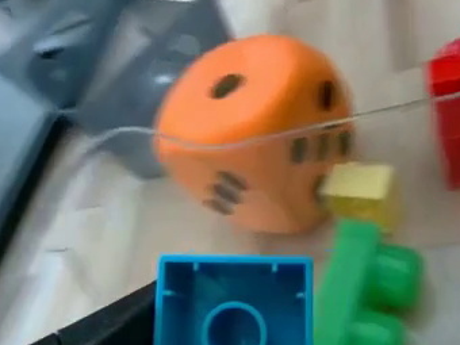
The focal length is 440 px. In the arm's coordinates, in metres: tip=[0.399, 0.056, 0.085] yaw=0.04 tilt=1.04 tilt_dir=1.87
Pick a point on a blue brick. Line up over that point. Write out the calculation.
Blue brick: at (234, 336)
Where the gripper would land: (325, 295)
Gap right in the image ≈ -0.016 m
Gap up in the image ≈ -0.014 m
Image right, in the arm's axes = (cos(yaw), sin(yaw)) = (cos(0.04), sin(0.04)) = (0.999, 0.040)
Image up, in the arm's axes = (-sin(yaw), cos(yaw)) = (-0.040, 0.999)
Move = gap right * image right + gap up * image up = -0.016 * (0.999, 0.040) + (-0.014) * (-0.040, 0.999) = (-0.015, -0.015) m
New position = tip + move = (0.399, 0.056) + (-0.015, -0.015) = (0.384, 0.041) m
Length of the move = sqrt((-0.015)^2 + (-0.015)^2) = 0.021 m
Already lined up (within 0.02 m)? 0.021 >= 0.02, so no
